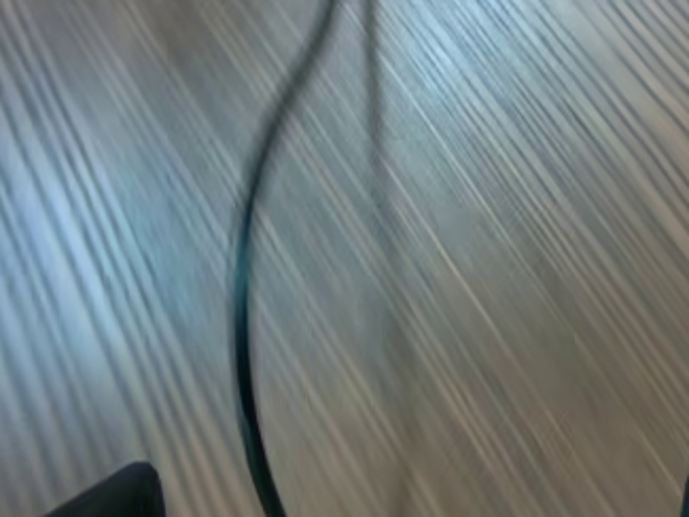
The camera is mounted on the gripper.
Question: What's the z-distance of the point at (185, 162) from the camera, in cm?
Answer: Roughly 19.6 cm.

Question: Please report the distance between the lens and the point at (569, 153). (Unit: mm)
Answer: Roughly 157 mm.

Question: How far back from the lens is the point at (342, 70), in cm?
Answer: Roughly 18.2 cm.

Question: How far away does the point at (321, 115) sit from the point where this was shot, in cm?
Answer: Roughly 18.3 cm.

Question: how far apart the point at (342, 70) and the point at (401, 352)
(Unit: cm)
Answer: Roughly 7.5 cm.

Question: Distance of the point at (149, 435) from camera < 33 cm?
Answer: Yes.

